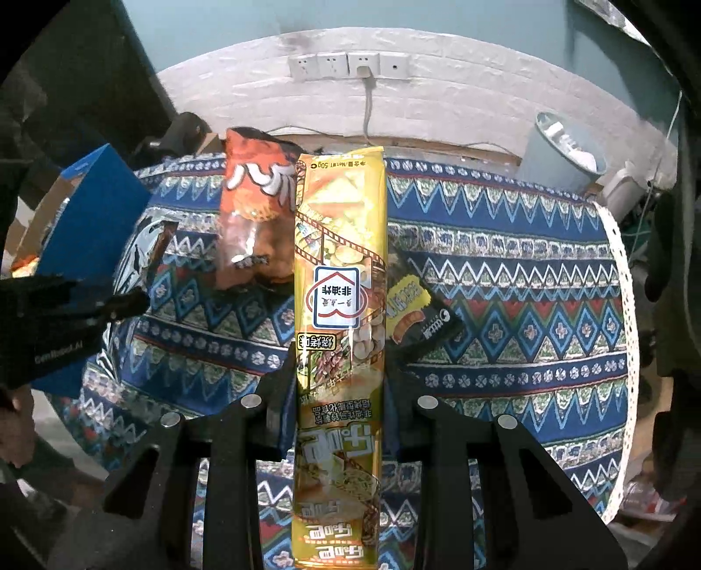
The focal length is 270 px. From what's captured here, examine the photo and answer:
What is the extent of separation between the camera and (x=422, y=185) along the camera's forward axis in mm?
250

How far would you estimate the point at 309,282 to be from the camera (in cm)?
10.3

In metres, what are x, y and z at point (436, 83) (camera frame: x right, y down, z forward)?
(0.270, -0.556, 0.562)

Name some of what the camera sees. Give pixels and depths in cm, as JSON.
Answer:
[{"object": "long yellow snack packet", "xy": [340, 307], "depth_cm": 10.1}]

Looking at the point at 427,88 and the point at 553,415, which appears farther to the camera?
the point at 427,88

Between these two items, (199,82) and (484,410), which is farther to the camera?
(199,82)

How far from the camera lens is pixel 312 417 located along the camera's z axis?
0.305ft

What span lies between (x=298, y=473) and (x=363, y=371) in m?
0.051

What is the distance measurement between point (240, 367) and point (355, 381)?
152 mm

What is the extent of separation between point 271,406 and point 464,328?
7.26 inches

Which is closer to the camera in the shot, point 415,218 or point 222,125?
point 415,218

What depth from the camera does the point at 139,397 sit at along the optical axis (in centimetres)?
19.2

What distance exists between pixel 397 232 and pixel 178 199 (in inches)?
10.23

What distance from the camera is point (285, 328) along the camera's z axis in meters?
0.226

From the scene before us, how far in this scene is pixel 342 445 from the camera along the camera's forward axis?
90mm

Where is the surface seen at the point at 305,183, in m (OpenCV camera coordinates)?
(-0.015, -0.044, 0.113)

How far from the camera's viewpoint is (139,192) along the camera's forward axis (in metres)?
0.282

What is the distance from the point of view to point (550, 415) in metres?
0.160
